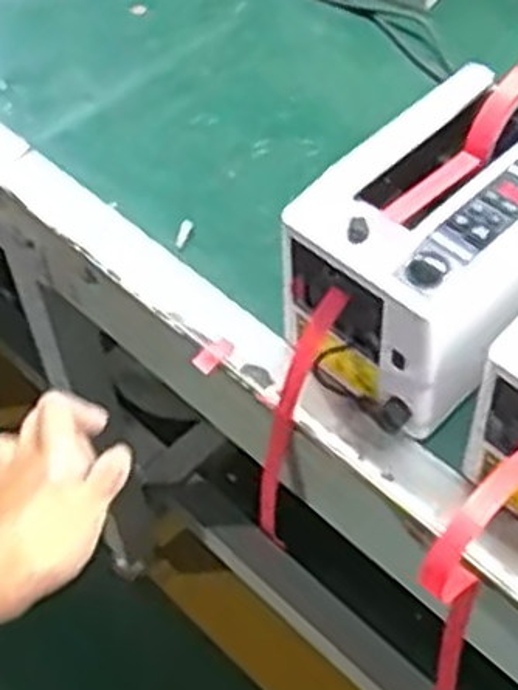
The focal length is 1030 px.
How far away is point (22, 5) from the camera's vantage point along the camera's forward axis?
106.6 centimetres

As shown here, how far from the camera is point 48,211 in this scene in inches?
34.26

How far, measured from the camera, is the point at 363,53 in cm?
96.1

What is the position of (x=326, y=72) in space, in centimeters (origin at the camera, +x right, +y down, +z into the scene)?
(6.4, -25.8, 95.3)

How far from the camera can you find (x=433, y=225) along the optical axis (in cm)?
65.1

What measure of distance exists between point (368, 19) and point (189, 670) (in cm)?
73.9

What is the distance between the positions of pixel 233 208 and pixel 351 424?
0.255 metres

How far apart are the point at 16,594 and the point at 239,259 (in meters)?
0.410

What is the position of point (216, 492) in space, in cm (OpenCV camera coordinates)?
(-5.5, 19.1, 138.0)

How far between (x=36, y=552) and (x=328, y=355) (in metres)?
0.271

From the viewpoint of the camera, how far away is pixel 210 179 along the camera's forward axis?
896mm

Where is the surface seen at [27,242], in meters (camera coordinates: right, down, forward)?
(-0.200, -0.090, 0.895)

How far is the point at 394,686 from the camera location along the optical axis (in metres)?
1.234

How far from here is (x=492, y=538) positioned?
0.637m

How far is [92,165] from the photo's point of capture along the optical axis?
0.911 metres

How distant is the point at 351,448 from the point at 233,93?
0.402 meters

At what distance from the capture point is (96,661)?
3.997 ft
